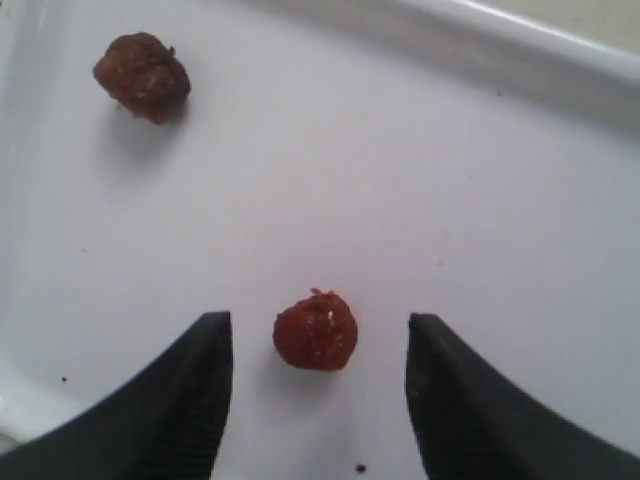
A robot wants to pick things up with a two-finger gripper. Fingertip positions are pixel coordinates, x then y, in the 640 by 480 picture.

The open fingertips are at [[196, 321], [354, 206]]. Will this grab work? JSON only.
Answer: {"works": false, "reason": "misses"}

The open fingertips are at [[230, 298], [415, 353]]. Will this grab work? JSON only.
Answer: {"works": true}

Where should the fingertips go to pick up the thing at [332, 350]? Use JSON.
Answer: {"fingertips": [[254, 293], [387, 356]]}

